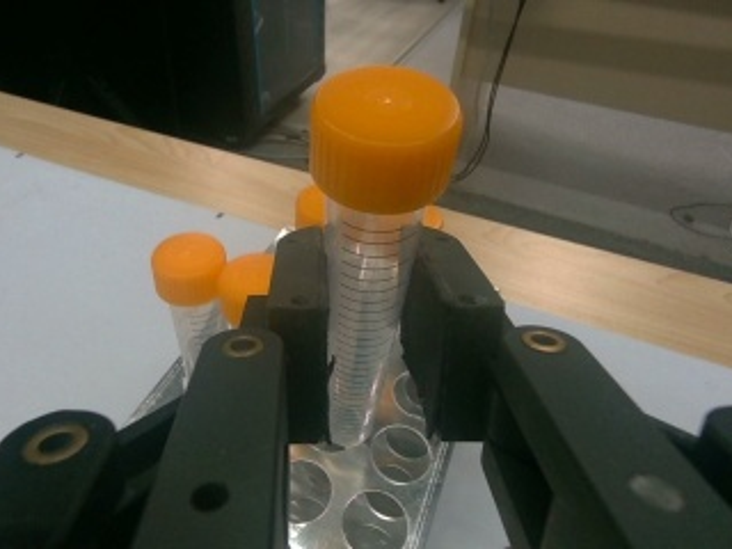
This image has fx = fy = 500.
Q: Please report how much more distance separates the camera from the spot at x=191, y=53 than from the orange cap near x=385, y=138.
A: 1305 millimetres
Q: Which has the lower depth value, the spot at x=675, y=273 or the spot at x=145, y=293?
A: The spot at x=145, y=293
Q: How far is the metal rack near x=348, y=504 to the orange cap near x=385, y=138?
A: 118 millimetres
